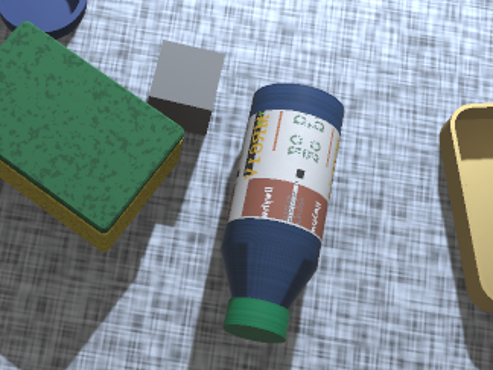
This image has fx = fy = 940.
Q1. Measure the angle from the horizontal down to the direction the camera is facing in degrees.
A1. roughly 69°

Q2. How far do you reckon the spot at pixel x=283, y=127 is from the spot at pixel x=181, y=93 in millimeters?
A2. roughly 55 mm

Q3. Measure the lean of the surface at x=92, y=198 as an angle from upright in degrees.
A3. roughly 90°

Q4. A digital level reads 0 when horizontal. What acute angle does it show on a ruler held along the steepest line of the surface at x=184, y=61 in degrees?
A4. roughly 0°

